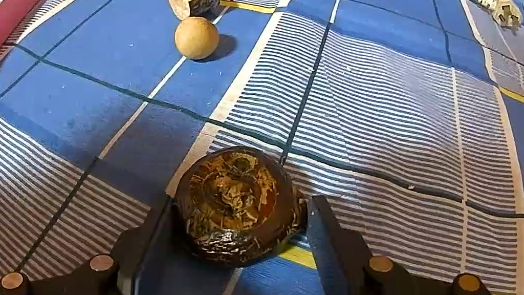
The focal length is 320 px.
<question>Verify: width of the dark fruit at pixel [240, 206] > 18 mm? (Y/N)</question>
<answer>Y</answer>
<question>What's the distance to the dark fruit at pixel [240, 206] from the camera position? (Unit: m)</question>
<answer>0.099 m</answer>
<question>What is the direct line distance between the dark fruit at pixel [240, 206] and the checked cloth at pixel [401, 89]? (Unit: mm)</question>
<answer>125 mm</answer>
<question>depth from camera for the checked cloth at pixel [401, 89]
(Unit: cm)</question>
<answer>16.7 cm</answer>
